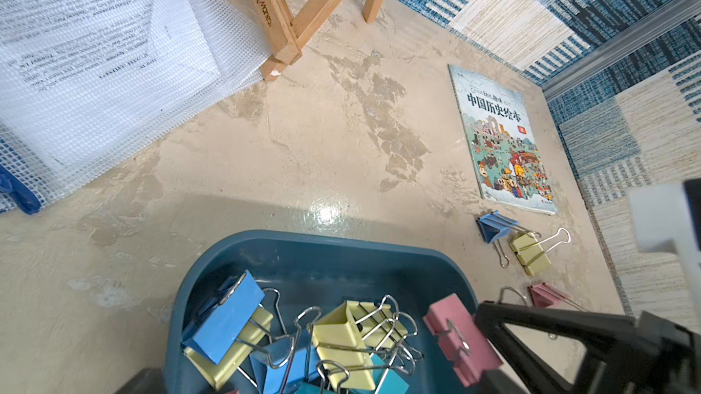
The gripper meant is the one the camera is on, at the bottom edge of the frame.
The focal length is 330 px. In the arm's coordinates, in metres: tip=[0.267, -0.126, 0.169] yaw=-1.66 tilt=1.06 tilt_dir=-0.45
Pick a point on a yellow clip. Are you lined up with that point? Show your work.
Yellow clip: pixel (218, 374)
Going straight down, the gripper lands at: (210, 384)
Error right in the picture ~ 0.003 m
Error up in the picture ~ 0.005 m
Picture right, in the arm's axes = (cos(yaw), sin(yaw)) = (cos(-1.66), sin(-1.66)) = (-0.089, -0.996)
Picture up, in the arm's axes = (-sin(yaw), cos(yaw)) = (0.996, -0.089)
Move = error right * picture right + error up * picture up = 0.003 * (-0.089, -0.996) + 0.005 * (0.996, -0.089) = (0.005, -0.003) m
Target = tip + move = (0.267, -0.126) + (0.005, -0.003) = (0.272, -0.129) m
Distance to move = sqrt(0.005**2 + (-0.003)**2) = 0.006 m
Lined up (within 0.02 m)? 0.006 < 0.02, so yes
